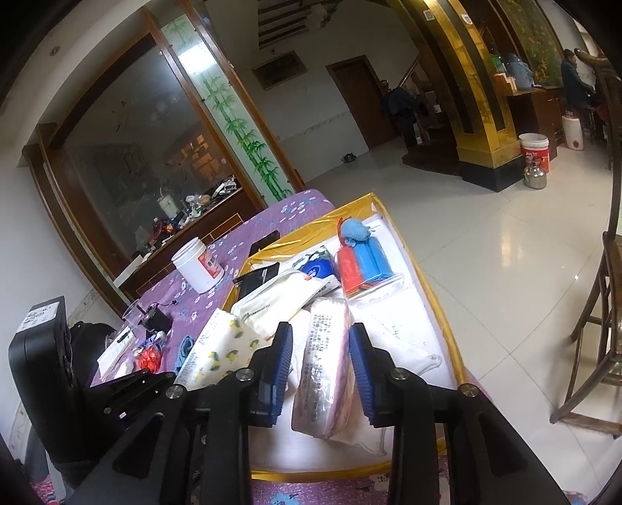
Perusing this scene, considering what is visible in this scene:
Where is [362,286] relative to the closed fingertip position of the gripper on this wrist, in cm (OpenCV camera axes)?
(4.2, -1.8, 9.8)

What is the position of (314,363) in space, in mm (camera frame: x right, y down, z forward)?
(-1, 46, 108)

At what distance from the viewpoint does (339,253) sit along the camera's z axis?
0.942 ft

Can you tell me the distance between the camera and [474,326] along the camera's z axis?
881 mm

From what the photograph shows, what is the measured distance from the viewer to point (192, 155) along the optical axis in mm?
1228

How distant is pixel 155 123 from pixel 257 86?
339.2 cm

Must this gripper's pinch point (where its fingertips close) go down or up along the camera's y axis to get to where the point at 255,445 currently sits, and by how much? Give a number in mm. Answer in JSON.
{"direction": "down", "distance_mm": 110}

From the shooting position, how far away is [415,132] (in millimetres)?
2732

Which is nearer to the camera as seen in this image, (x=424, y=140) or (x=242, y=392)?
(x=242, y=392)

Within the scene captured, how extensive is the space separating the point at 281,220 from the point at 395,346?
1.788 ft

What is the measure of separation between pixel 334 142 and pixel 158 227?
3.878 m

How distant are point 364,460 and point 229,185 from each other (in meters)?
1.407

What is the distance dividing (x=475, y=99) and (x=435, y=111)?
1768 mm

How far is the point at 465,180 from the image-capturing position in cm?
180.9

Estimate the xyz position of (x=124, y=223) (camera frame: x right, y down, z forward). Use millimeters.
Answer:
(-1413, -319, 1312)

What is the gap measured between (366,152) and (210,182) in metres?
3.944

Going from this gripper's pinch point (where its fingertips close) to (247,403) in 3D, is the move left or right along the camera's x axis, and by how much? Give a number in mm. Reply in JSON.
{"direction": "left", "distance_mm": 24}

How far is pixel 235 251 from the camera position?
0.618m

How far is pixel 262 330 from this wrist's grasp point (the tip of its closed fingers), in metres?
0.099

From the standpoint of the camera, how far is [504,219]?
4.051ft

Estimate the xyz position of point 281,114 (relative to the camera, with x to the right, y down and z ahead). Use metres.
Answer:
(-0.667, -2.851, 3.792)

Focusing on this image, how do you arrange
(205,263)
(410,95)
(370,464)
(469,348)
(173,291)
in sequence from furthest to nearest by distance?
1. (410,95)
2. (469,348)
3. (173,291)
4. (205,263)
5. (370,464)

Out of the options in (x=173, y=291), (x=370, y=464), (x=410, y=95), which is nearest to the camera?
(x=370, y=464)

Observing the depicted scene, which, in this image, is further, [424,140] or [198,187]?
[424,140]

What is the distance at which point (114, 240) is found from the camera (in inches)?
52.90

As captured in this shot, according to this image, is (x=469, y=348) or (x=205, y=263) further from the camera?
(x=469, y=348)

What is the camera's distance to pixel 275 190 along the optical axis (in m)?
1.448
